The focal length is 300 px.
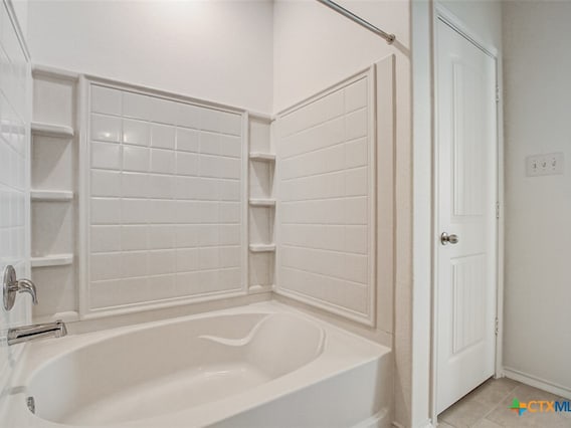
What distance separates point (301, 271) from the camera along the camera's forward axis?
74.1 inches

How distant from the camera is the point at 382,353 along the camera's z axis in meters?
1.36

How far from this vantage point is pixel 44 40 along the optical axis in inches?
55.4

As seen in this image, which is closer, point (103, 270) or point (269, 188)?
point (103, 270)

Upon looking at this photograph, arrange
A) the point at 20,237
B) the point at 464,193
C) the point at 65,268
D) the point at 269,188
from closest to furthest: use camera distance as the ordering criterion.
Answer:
the point at 20,237 < the point at 65,268 < the point at 464,193 < the point at 269,188

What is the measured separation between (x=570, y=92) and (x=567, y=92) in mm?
13

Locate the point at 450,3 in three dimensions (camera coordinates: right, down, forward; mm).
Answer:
(849, -1086, 1583)

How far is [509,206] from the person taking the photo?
1.97 m

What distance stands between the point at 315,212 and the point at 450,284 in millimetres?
806

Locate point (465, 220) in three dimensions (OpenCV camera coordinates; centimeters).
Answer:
(99, 4, 170)

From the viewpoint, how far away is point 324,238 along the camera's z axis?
5.68 ft

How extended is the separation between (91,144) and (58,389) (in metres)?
1.13

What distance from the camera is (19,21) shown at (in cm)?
122

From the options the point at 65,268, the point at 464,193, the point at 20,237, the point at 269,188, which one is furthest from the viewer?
the point at 269,188

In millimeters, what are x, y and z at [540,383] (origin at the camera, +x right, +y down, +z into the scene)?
(1488, 991, 1820)

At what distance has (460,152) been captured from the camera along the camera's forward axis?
1671mm

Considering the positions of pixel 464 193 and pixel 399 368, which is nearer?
pixel 399 368

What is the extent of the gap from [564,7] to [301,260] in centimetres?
208

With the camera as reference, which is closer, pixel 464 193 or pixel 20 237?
pixel 20 237

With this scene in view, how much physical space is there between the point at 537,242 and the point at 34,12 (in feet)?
9.70

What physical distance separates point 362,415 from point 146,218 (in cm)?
142

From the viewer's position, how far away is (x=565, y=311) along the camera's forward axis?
1.75 meters

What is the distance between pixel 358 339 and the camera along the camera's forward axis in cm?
150
